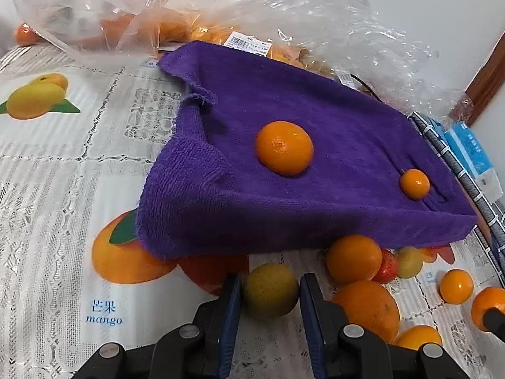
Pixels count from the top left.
Operator: In the real world, how wide is the tangerine @ column 282, row 144? Answer in a sentence.
Robot: Width-wise, the tangerine @ column 282, row 144 comes in at 4.1 centimetres.
Operator: What's the depth to the small yellow-green fruit @ column 270, row 290? Answer in a sentence.
Robot: The camera sees the small yellow-green fruit @ column 270, row 290 at a depth of 11.2 centimetres.
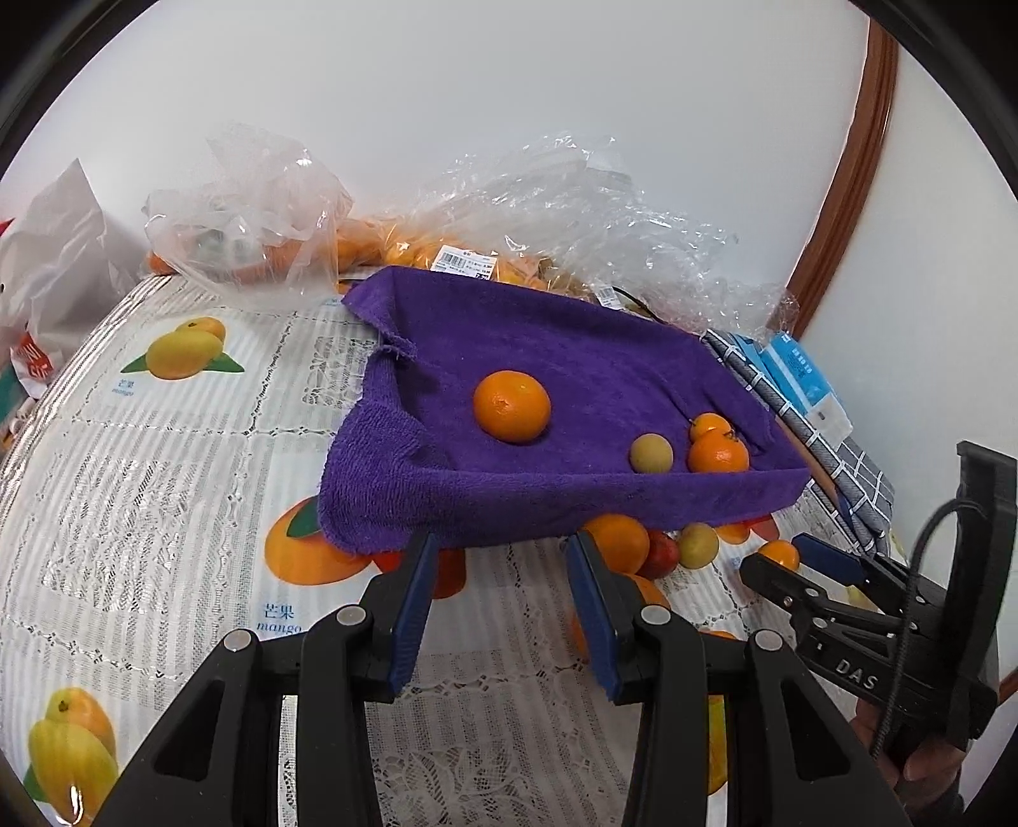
Operator: What's the depth to the small greenish-brown fruit @ column 652, row 455? Answer in a sentence.
Robot: The camera sees the small greenish-brown fruit @ column 652, row 455 at a depth of 21.5 centimetres.
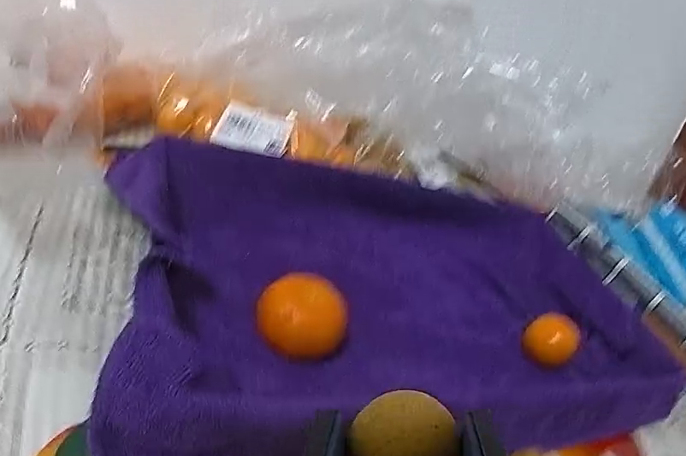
Operator: What's the depth to the purple towel? Answer in a sentence.
Robot: The camera sees the purple towel at a depth of 35.8 centimetres.
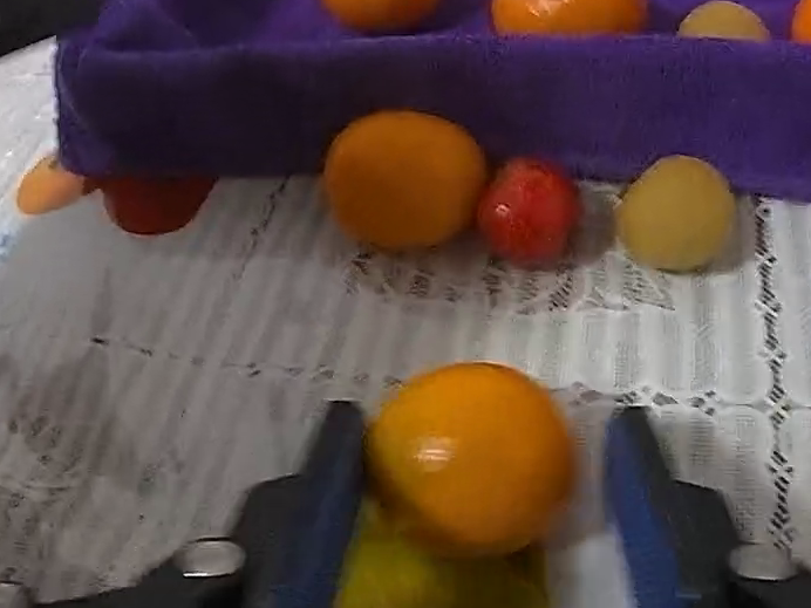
Operator: What's the depth to the yellow-green fruit @ column 679, row 212? Answer in a sentence.
Robot: The camera sees the yellow-green fruit @ column 679, row 212 at a depth of 14.6 centimetres.
